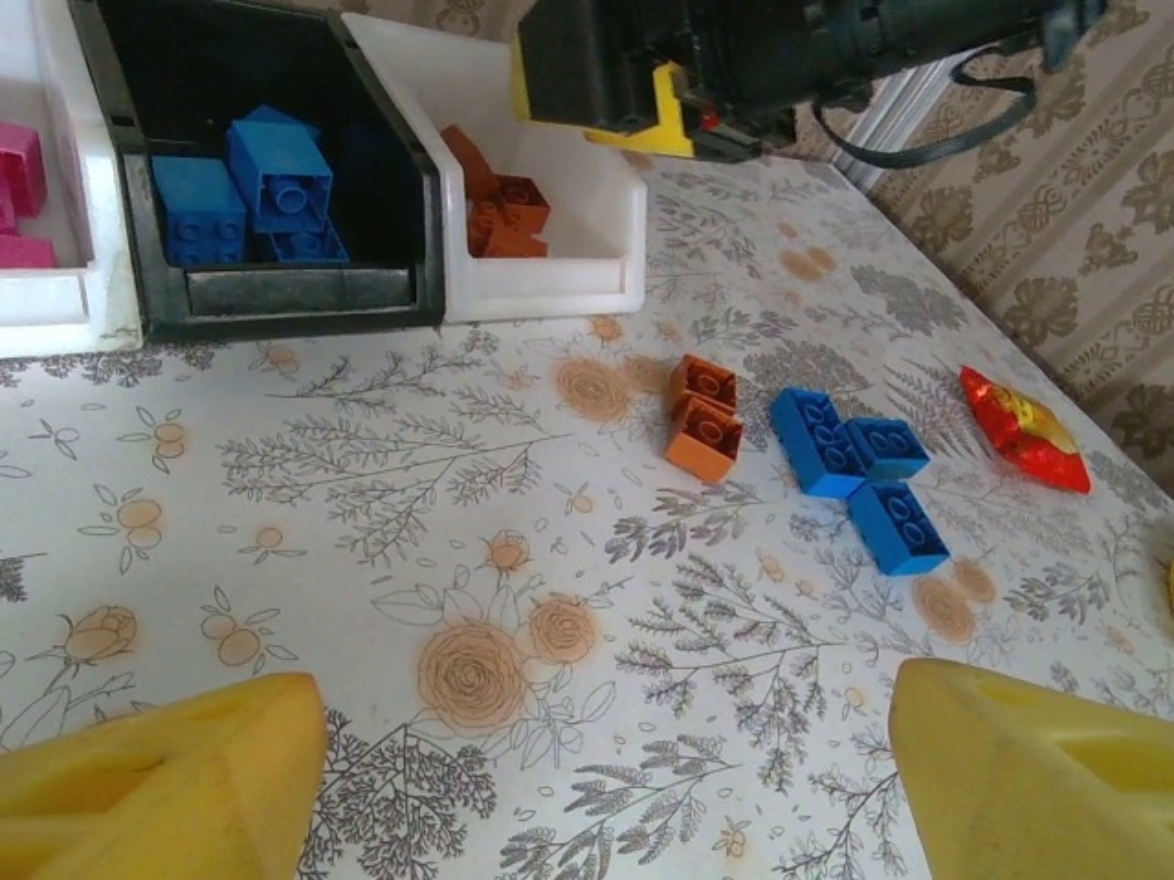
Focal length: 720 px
Q1. After the wrist spins the camera 360 degrees about its viewing axis, where does the black container at (180, 68) appear, left or right?
A1. left

Q2. Would turning the camera right reduce the error in centring the blue lego at (894, 527)?
A2. yes

